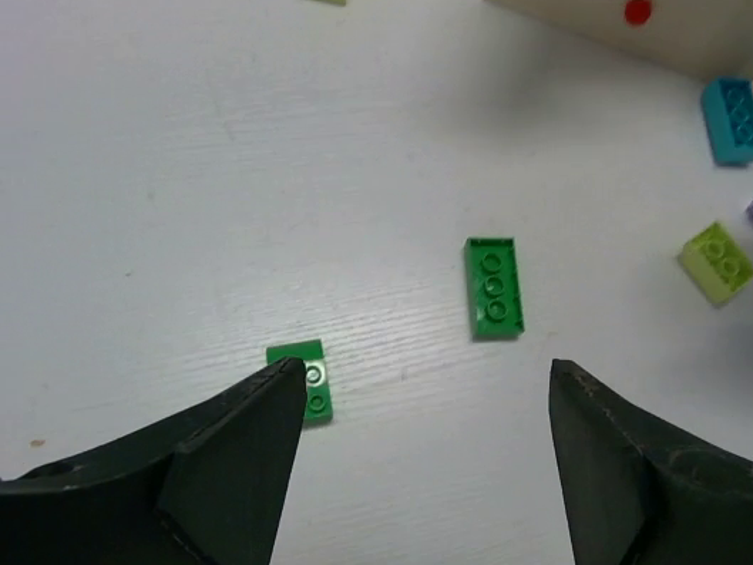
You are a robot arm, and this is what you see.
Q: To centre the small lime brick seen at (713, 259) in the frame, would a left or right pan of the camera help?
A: right
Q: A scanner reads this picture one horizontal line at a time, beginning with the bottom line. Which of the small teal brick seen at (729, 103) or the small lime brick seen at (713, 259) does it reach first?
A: the small lime brick
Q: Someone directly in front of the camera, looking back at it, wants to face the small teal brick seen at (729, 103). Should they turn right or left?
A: left
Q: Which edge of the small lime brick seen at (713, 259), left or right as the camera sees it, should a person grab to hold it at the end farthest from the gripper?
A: right
